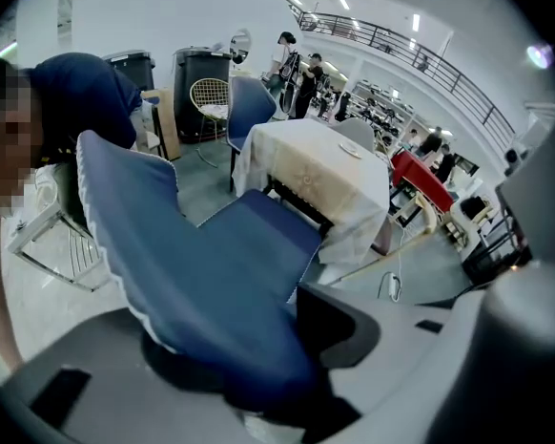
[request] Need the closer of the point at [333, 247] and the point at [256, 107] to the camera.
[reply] The point at [333, 247]
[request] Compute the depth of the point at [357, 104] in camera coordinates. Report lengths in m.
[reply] 3.356m
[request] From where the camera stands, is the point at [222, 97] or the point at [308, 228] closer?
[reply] The point at [308, 228]
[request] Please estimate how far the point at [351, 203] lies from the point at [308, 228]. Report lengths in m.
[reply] 0.193m
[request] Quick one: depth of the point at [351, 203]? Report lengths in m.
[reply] 0.479m
